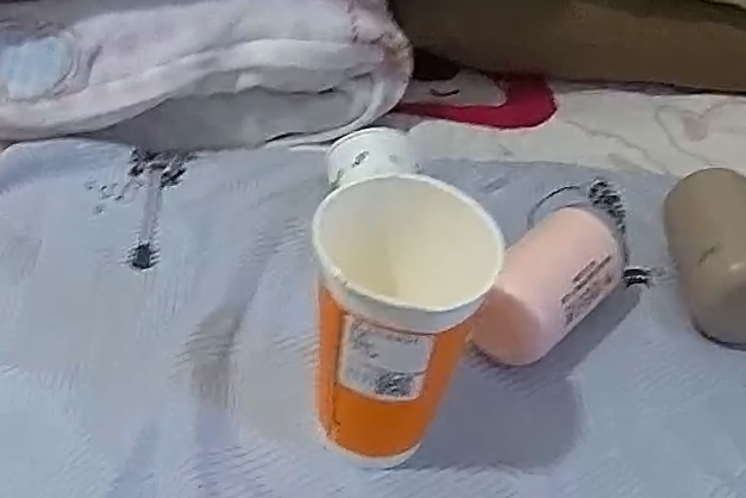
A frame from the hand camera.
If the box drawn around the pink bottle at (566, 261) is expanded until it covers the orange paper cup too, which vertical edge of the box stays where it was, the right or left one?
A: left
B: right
B
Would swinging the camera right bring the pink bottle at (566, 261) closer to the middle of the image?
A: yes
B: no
A
